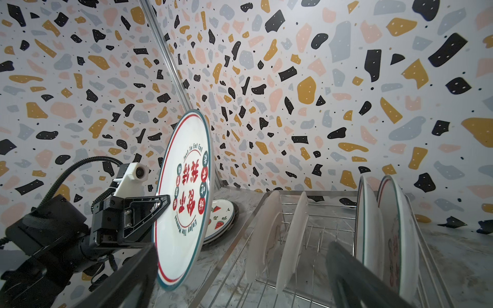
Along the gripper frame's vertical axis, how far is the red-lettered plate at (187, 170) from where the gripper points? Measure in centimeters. Shift 4.2 cm down.
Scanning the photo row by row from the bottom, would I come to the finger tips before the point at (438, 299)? No.
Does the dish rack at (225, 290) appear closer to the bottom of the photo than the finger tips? Yes.
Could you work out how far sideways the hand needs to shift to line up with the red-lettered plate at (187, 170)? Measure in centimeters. Approximately 7.5 cm to the left.
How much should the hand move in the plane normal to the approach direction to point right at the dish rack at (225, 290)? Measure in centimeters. Go 3.9 cm to the left and 36.3 cm down.
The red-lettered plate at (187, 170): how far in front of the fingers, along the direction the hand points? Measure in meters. Still 0.145 m.
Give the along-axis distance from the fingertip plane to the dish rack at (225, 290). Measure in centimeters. About 16.3 cm along the axis.
